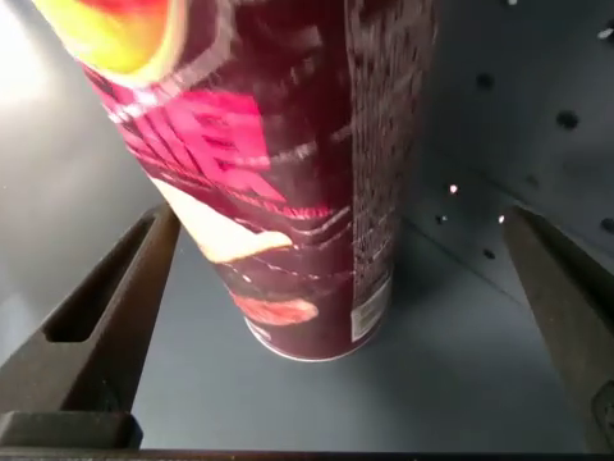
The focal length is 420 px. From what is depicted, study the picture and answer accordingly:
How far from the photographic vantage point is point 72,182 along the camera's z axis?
24.5cm

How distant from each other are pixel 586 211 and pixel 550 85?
0.041 meters

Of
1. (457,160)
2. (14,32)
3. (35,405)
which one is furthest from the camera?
(14,32)

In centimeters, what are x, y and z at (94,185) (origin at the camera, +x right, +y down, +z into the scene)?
(-12.2, -2.6, 24.1)

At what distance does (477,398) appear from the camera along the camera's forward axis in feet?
0.521

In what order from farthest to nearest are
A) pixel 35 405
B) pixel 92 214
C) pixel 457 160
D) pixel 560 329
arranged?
pixel 92 214, pixel 457 160, pixel 560 329, pixel 35 405

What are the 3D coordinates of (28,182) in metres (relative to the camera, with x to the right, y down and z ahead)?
(-0.166, -0.029, 0.250)

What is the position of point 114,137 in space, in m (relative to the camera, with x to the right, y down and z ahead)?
(-0.119, -0.058, 0.260)

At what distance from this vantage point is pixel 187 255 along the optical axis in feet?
0.689

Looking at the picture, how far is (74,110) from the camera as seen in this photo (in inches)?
10.99

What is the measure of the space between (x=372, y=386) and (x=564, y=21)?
13.7cm

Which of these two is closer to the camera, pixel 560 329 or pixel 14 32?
pixel 560 329

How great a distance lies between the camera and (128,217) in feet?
0.736

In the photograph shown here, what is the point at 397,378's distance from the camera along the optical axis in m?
0.167

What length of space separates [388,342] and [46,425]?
0.445 feet

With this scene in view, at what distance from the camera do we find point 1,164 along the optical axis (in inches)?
10.28

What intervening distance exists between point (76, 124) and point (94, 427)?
259 millimetres

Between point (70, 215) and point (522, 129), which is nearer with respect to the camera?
point (522, 129)

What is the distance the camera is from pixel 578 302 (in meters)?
0.085

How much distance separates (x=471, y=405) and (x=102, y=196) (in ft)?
0.695

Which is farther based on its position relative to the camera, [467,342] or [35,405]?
[467,342]

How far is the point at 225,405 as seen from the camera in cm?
17.2
